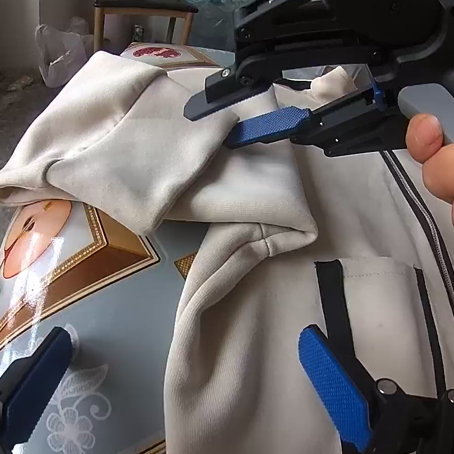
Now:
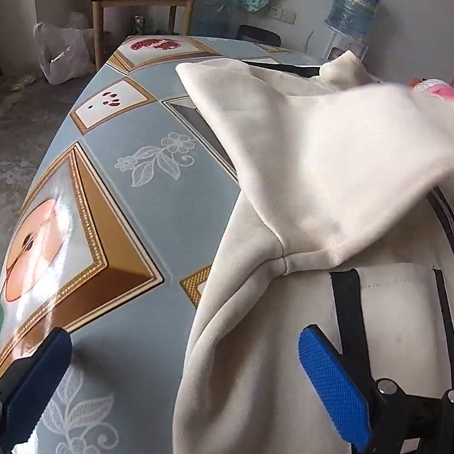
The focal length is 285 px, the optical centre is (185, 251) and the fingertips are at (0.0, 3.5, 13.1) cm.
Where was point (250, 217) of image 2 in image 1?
[235, 203]
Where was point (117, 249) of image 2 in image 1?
[116, 229]
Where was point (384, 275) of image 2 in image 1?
[365, 267]
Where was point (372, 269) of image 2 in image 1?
[354, 261]
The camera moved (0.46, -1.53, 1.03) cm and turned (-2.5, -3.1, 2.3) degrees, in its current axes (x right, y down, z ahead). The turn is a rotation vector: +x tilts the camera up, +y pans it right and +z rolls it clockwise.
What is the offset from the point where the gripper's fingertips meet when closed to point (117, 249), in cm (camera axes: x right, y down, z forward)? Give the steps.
In image 1: (116, 229)
Lens distortion: small
Without the rotation = (116, 229) rotated by (2.5, 3.1, -2.3) degrees = (131, 219)
Disparity in y = 219 − 249 = -30 px
Pixels from centre = 219 − 251 = -32 px
Depth = (focal length × move down − pixels from centre × move ahead) ÷ disparity = (285 × (-1.53) − (-32) × 1.03) ÷ (-30) = (-436.05 − (-32.96)) ÷ (-30) = -403.09 ÷ (-30) = 13.4 cm
Right of the camera = (x − centre x) × depth ÷ focal length = (117 − 185) × 13.4 ÷ 285 = -3.2 cm
Down from the camera = (y − centre y) × depth ÷ focal length = (249 − 251) × 13.4 ÷ 285 = -0.1 cm
From the fingertips = (right, down, depth) − fingertips = (-3.2, -0.1, 13.4) − (0.0, 3.5, 13.1) = (-3.2, -3.6, 0.3) cm
Between the fingers? no
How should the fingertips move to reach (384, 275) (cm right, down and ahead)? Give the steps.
In image 1: (365, 267)
Lens distortion: too large to triangulate
Depth by eye ≈ 13.8 cm
Right of the camera ≈ 11.7 cm
Down from the camera ≈ 1.4 cm
From the fingertips = (right, down, depth) − fingertips = (11.7, 1.4, 13.8) − (0.0, 3.5, 13.1) = (11.7, -2.1, 0.7) cm
Between the fingers? no
